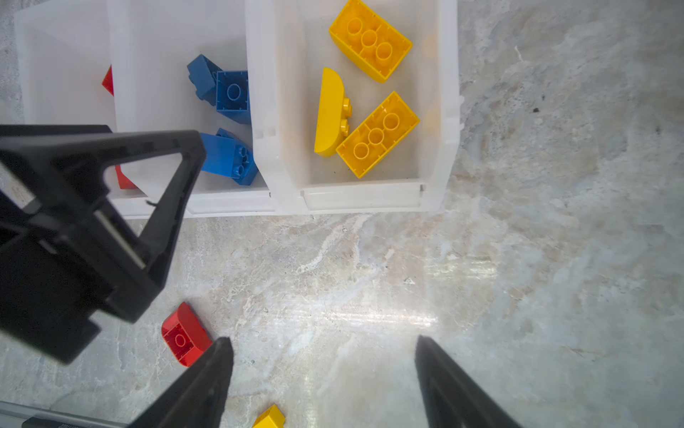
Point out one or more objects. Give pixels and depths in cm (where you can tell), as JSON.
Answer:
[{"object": "loose yellow lego", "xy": [270, 418]}, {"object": "loose red lego", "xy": [185, 339], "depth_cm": 26.5}]

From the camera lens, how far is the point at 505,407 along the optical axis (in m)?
0.21

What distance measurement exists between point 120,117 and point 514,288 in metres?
0.35

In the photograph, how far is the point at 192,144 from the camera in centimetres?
13.3

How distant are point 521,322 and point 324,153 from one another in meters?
0.22

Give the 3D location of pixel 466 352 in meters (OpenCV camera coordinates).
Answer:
(0.124, 0.117, 0.217)

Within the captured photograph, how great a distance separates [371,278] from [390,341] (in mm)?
60

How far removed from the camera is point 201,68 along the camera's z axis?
0.22 meters

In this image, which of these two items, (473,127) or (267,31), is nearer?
(267,31)

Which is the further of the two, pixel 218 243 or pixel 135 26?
pixel 218 243

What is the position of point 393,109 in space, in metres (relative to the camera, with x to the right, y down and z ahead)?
(0.053, -0.081, 0.199)

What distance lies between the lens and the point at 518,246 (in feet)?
0.67

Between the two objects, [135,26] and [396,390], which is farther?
[396,390]

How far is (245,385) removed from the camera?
0.27 meters

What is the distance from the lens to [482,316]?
21.2 cm

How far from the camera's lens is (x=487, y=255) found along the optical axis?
0.21 m

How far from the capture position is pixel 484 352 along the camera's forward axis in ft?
0.70

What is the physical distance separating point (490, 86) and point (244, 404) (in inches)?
15.34
